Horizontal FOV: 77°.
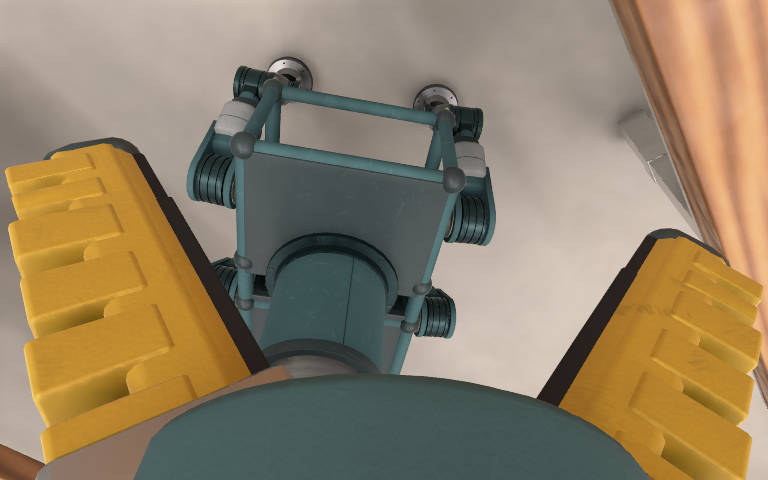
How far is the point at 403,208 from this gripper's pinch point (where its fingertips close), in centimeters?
51.8

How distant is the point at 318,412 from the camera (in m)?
0.043

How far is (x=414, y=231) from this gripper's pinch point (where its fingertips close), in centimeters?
54.1

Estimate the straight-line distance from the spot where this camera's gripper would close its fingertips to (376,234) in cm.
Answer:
54.5

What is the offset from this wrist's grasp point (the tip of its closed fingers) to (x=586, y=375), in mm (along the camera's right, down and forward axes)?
(29, 22, -44)

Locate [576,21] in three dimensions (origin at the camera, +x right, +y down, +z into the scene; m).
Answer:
(0.376, -0.427, 0.948)

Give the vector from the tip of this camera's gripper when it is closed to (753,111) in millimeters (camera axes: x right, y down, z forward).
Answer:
(200, -70, 147)

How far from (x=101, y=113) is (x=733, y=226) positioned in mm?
1209

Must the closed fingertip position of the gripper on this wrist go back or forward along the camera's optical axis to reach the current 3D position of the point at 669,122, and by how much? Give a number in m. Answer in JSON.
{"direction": "forward", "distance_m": 0.172}

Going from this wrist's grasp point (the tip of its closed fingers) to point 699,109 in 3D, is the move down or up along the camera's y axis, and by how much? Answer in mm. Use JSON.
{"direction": "up", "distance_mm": 71}

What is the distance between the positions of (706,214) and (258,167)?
0.470m

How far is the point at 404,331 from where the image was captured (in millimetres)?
782

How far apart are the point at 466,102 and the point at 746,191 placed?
809 mm

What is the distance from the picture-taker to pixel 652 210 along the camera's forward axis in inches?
48.06

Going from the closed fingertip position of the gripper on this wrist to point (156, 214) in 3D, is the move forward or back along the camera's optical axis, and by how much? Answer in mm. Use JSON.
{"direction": "back", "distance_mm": 32}

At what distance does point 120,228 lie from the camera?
0.080 m

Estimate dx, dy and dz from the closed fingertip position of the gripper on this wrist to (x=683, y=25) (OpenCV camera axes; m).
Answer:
(0.145, -0.105, 0.121)

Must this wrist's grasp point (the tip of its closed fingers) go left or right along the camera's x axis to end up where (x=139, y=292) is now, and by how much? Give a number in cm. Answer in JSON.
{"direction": "left", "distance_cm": 3.8}

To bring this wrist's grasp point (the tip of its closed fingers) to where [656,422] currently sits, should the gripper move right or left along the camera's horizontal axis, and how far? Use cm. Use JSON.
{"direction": "right", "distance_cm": 3.6}

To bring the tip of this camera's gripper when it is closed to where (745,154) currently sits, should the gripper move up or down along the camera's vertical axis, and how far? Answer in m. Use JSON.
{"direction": "up", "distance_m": 0.049}
